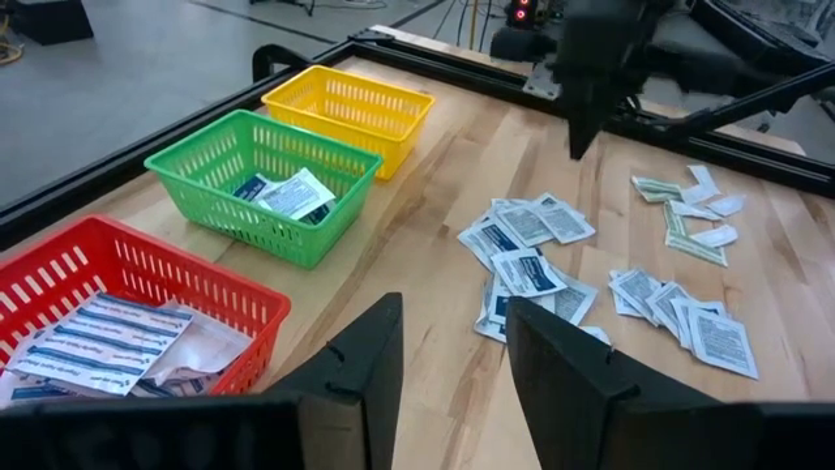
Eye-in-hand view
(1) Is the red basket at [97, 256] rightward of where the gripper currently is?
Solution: nope
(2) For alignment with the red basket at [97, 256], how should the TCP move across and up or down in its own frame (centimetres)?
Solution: 22.0 cm to the left, 4.8 cm down
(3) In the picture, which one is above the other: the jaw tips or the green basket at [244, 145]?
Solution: the green basket at [244, 145]
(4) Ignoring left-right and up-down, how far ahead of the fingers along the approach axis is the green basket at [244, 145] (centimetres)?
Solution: 30.8 cm
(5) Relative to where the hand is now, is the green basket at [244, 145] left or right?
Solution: left
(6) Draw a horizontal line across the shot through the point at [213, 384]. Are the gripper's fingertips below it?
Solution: nope
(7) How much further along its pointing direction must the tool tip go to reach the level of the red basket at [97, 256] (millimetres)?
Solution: 153 mm
